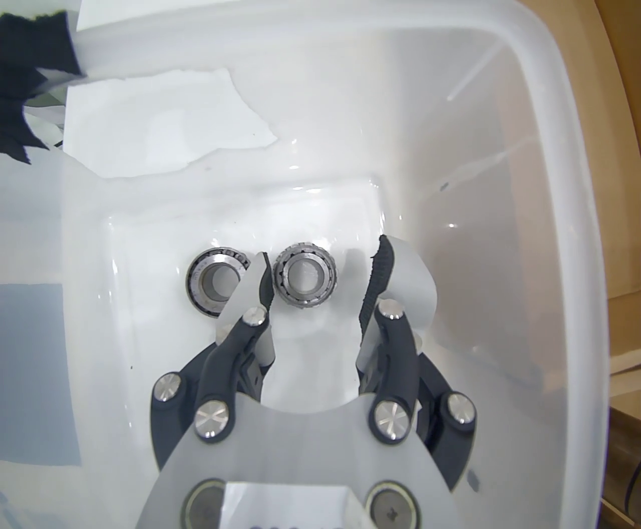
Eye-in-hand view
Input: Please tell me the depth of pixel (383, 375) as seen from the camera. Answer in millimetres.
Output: 67 mm
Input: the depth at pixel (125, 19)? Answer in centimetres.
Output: 14.5 cm
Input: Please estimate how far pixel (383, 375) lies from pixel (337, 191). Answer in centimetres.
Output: 10.7 cm
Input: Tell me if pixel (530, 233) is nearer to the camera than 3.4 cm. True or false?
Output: False
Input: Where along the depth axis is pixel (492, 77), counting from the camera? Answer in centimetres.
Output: 6.1 cm
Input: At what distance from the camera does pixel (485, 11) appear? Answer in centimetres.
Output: 5.3 cm
